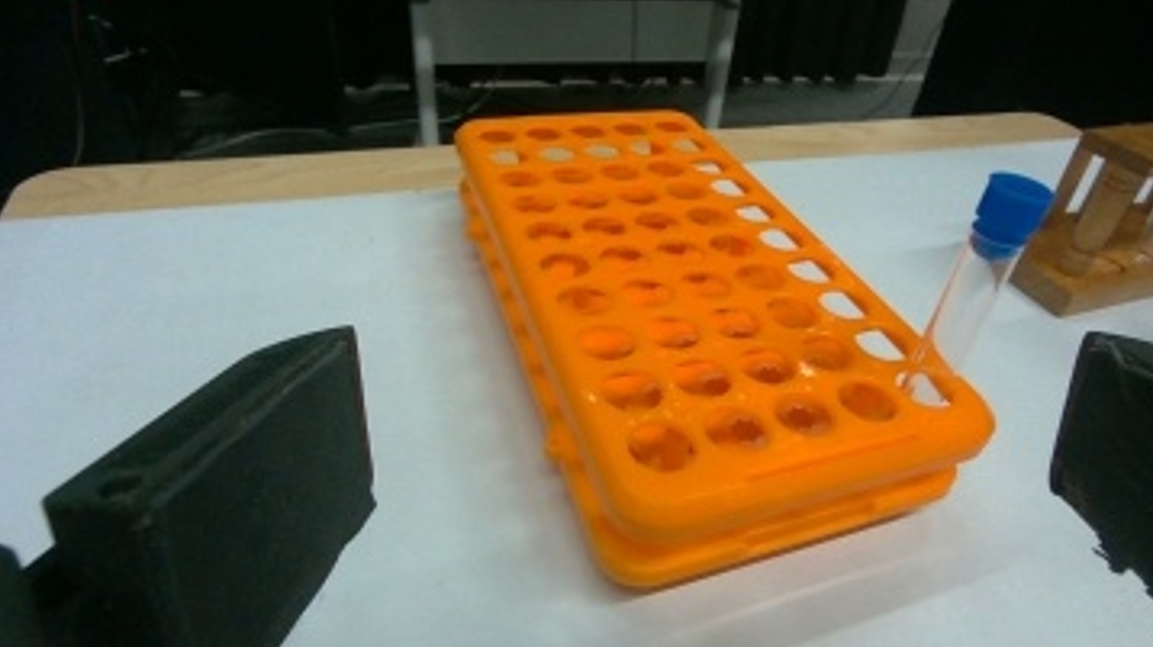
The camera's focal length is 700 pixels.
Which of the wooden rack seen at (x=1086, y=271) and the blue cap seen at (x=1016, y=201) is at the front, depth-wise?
The blue cap.

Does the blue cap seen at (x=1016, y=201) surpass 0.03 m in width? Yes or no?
No.

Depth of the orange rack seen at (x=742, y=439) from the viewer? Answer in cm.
20.0 cm.

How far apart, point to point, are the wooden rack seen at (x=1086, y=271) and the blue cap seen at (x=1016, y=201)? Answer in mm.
225 mm.

